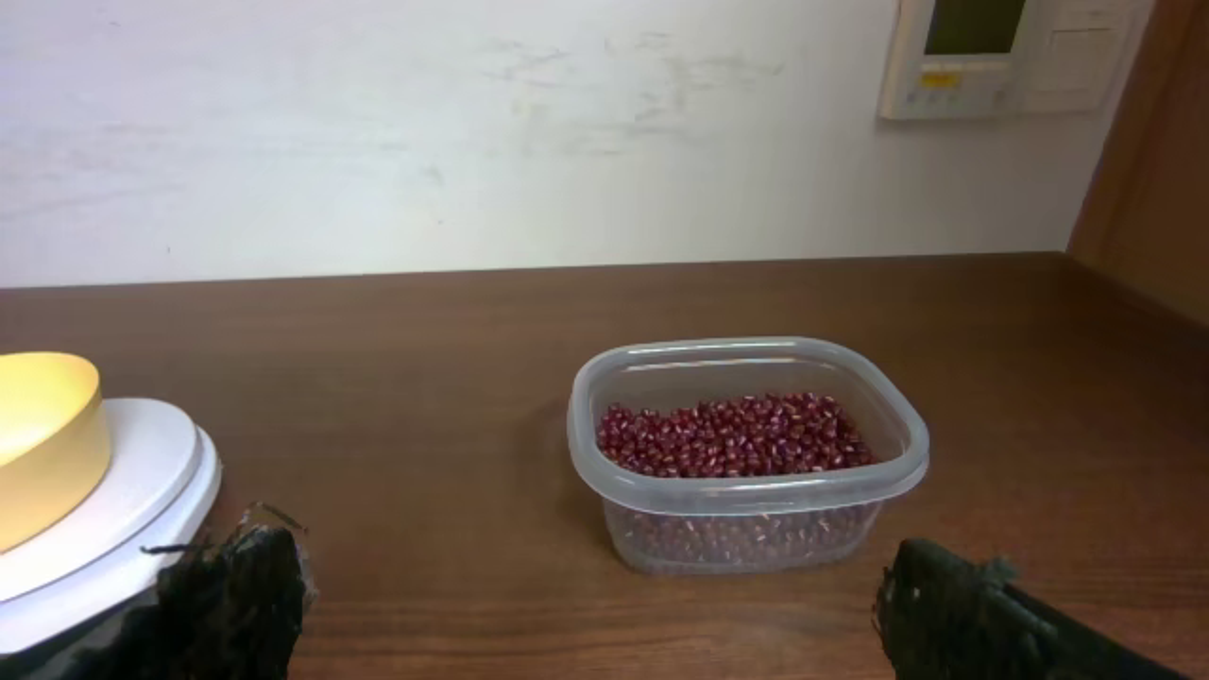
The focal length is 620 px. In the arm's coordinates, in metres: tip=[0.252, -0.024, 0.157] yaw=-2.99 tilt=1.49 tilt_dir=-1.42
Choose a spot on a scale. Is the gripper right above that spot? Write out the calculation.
Scale: at (78, 569)
Where the gripper would land: below the image
Offset right in the image ≈ -0.233 m
Offset up in the image ≈ 0.117 m
Image right, in the arm's axes = (cos(yaw), sin(yaw)) = (cos(-2.99), sin(-2.99)) = (-0.989, -0.151)
Image up, in the arm's axes = (-sin(yaw), cos(yaw)) = (0.151, -0.989)
Move = offset right × image right + offset up × image up = -0.233 × (-0.989, -0.151) + 0.117 × (0.151, -0.989) = (0.248, -0.081) m
Goal = tip + move = (0.252, -0.024) + (0.248, -0.081) = (0.500, -0.105) m
Distance to move = √(0.248² + (-0.081)²) = 0.261 m
Lined up (within 0.02 m)? 0.261 ≥ 0.02, so no
